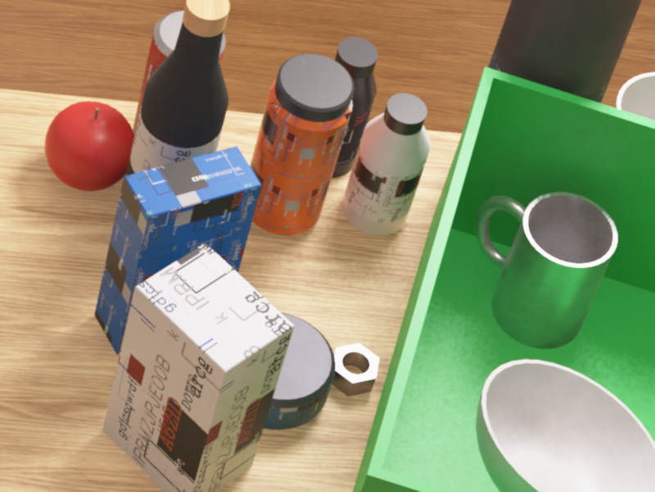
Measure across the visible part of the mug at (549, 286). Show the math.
Actual size ~ 11.7 cm
Edges: (543, 195), (553, 347)
Size in pixels = sqrt((553 - 543)**2 + (347 - 195)**2) = 152 px
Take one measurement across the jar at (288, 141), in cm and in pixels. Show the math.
Actual size ~ 6.0 cm
Edges: (258, 132), (338, 156)
Size in pixels = sqrt((338 - 258)**2 + (156 - 132)**2) = 84 px
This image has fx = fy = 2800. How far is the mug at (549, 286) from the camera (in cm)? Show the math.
Depth = focal length * actual size / size in pixels = 2800 * 11.7 / 152 = 215.5 cm
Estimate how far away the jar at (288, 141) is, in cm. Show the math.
Depth = focal length * actual size / size in pixels = 2800 * 6.0 / 84 = 200.0 cm
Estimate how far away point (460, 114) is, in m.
3.214
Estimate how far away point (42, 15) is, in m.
3.185
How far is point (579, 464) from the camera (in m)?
1.919
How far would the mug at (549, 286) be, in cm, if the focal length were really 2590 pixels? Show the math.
Depth = focal length * actual size / size in pixels = 2590 * 11.7 / 152 = 199.4 cm
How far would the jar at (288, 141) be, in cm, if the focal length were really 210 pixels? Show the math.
Depth = focal length * actual size / size in pixels = 210 * 6.0 / 84 = 15.0 cm
